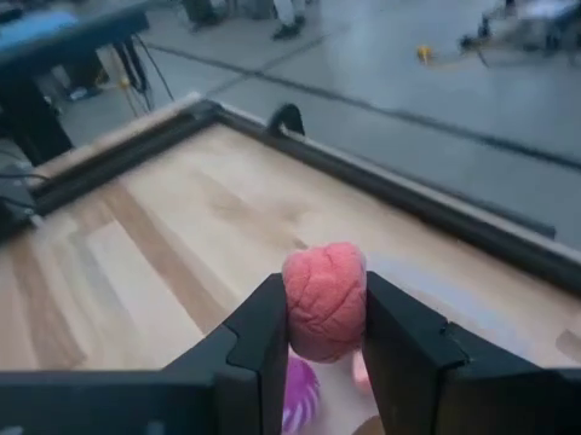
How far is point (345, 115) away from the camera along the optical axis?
245.0cm

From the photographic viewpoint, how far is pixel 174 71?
391.6 cm

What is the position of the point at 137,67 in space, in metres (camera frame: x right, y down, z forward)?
(-0.510, -0.501, 1.300)

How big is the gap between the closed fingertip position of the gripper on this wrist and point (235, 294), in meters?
0.274

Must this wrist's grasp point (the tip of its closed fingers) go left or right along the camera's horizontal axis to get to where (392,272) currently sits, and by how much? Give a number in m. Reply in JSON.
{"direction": "right", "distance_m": 0.082}

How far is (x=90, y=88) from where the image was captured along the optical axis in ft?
12.176

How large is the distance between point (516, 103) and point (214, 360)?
2.513 metres

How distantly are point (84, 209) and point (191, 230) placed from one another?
0.636ft

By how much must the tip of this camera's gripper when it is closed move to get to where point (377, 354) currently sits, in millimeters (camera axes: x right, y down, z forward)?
(10, 11, -22)

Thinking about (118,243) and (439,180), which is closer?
(118,243)

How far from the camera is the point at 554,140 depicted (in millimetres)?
1829

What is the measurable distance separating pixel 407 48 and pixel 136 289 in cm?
319.5

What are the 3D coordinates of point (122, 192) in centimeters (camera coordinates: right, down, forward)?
(-23.8, -3.5, 55.5)

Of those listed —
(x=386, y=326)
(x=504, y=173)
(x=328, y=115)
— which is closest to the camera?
(x=386, y=326)

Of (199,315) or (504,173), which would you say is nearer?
(199,315)

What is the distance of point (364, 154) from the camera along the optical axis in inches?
81.71

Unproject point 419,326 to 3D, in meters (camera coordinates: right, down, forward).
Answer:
(0.023, 0.020, 0.072)

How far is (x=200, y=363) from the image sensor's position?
0.059 metres

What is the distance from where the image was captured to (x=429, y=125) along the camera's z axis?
2168mm

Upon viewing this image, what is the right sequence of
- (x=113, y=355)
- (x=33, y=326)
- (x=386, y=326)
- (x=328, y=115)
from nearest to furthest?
(x=386, y=326), (x=113, y=355), (x=33, y=326), (x=328, y=115)

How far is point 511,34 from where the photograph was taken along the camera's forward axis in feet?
9.311

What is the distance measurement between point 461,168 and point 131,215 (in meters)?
1.654

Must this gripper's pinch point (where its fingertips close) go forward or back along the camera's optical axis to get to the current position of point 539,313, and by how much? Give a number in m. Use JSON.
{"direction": "forward", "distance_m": 0.186}

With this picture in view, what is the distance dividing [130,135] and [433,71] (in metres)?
2.510

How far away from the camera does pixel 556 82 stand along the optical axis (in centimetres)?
222.4

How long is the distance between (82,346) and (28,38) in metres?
0.772

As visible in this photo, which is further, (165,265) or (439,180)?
(439,180)
